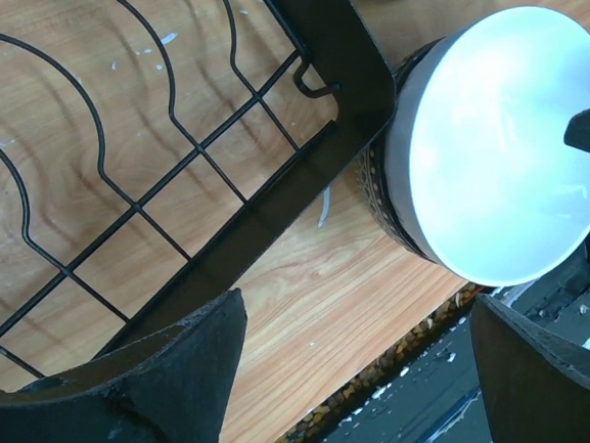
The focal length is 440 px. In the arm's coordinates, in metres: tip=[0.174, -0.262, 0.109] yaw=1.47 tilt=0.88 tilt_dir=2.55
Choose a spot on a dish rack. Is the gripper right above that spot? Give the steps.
Dish rack: at (333, 46)
Going straight down, the gripper lands at: (261, 257)
Offset right in the picture ≈ 0.017 m
Offset up in the picture ≈ 0.097 m
Picture right, in the arm's axes = (cos(yaw), sin(yaw)) = (cos(1.47), sin(1.47)) = (0.101, 0.995)
Picture up, in the arm's axes = (-sin(yaw), cos(yaw)) = (-0.995, 0.101)
Move = offset right * picture right + offset up * picture up = 0.017 * (0.101, 0.995) + 0.097 * (-0.995, 0.101) = (-0.095, 0.027) m
New position = tip + move = (0.174, -0.262) + (-0.095, 0.027) = (0.079, -0.235) m
Distance to move = sqrt((-0.095)^2 + 0.027^2) = 0.099 m
Lined up (within 0.02 m)? 0.099 >= 0.02, so no
